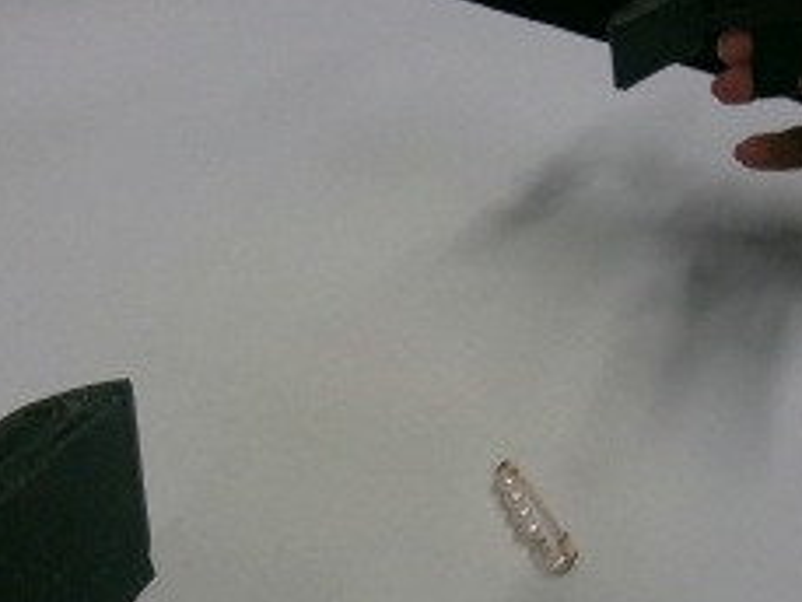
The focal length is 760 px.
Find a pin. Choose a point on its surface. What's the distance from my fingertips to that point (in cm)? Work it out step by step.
Where the fingertips would meet: pixel (509, 432), depth ≈ 11.4 cm
Pin: pixel (534, 519), depth ≈ 20.9 cm
Ahead = object depth - fingertip depth = 20.9 - 11.4 = 9.5 cm
Right of the fingertips ≈ 1.5 cm
Down from the fingertips ≈ 3.0 cm
Straight-line distance = sqrt(ahead^2 + right^2 + down^2) = sqrt(9.5^2 + 1.5^2 + 3.0^2) = 10.1 cm
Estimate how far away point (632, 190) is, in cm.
35.9
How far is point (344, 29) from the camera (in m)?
0.45
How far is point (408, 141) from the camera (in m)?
0.36
